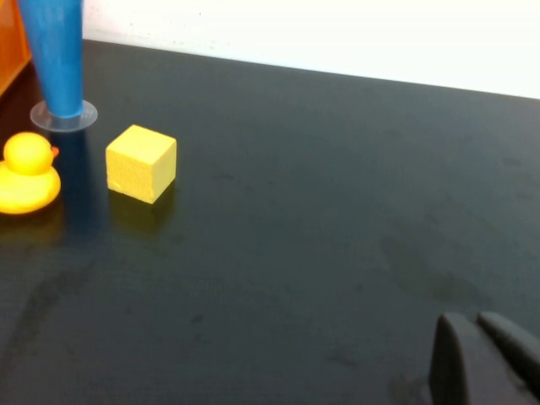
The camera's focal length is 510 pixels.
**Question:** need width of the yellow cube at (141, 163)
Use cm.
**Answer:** Around 6.2 cm

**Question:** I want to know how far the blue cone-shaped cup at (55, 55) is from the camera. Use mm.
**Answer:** Around 440 mm

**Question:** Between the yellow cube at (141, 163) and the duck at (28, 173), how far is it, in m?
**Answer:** Around 0.083 m

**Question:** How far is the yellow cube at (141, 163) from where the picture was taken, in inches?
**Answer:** Around 15.8 in

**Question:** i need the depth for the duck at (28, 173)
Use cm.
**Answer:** Around 38.8 cm

